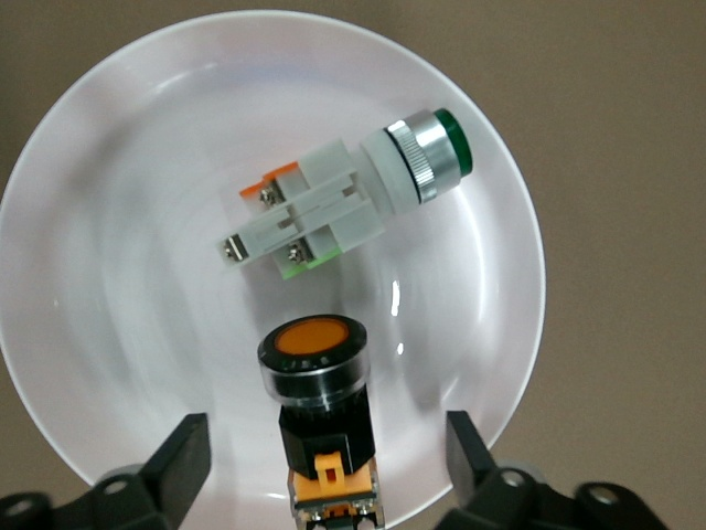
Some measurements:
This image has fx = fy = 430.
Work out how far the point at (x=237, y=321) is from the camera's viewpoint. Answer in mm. about 160 mm
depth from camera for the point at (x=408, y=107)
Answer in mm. about 143 mm
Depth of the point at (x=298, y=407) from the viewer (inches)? about 4.9 in
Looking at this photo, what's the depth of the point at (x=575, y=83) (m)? about 0.153 m
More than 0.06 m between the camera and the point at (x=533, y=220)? yes
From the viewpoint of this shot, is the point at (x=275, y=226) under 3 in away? no
